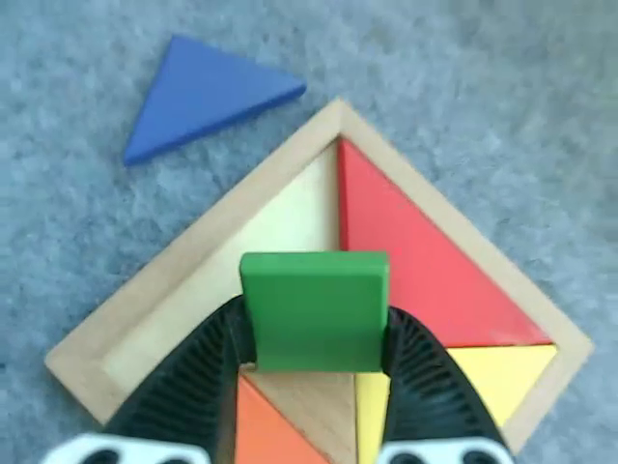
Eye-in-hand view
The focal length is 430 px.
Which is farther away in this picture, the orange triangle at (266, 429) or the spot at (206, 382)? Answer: The orange triangle at (266, 429)
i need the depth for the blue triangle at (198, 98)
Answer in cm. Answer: 14.0 cm
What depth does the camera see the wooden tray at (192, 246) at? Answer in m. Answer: 0.132 m
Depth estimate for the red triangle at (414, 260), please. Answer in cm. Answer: 14.1 cm
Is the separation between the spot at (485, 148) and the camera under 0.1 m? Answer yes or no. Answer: No
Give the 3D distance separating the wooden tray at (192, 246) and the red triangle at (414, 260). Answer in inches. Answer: 2.8 in
